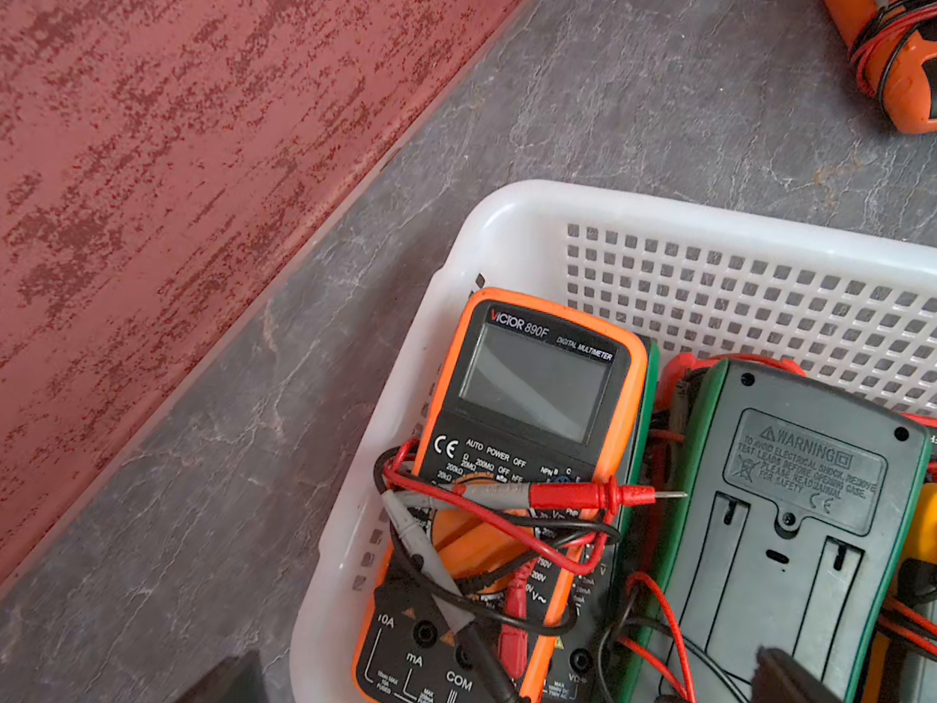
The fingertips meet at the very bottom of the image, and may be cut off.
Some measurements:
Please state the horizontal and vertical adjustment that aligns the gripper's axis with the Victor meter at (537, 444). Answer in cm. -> right: 1.3 cm, down: 2.1 cm
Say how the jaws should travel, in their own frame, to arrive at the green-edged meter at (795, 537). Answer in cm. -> right: 11.5 cm, down: 5.0 cm, forward: 9.1 cm
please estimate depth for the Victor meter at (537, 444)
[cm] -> 20.2 cm
